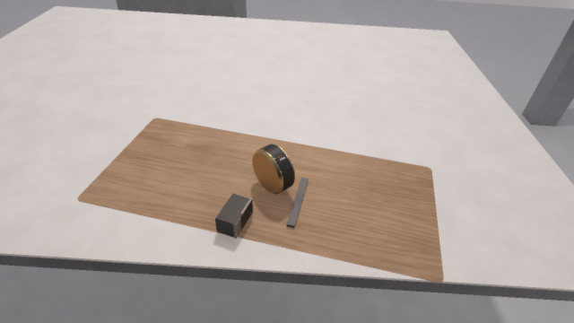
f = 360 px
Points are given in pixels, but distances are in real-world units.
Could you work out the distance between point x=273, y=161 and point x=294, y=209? Approximately 90 mm
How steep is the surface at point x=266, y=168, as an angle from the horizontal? Approximately 90°
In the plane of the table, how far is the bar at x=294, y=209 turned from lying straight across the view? Approximately 76°
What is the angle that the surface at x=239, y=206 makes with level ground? Approximately 0°
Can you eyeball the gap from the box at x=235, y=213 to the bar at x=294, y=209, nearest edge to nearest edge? Approximately 62 mm
